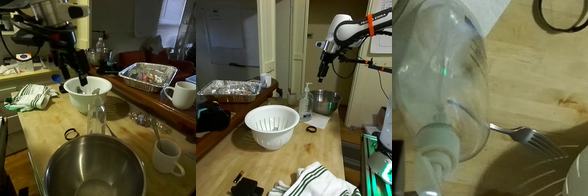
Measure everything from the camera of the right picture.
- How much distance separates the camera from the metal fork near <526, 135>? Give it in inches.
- 20.6 in
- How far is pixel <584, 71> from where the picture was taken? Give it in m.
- 0.481 m
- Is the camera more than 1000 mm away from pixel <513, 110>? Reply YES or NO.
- NO
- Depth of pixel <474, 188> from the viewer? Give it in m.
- 0.574 m
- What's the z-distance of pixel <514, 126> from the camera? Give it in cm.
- 52.0 cm
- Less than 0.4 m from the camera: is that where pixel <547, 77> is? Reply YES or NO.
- NO
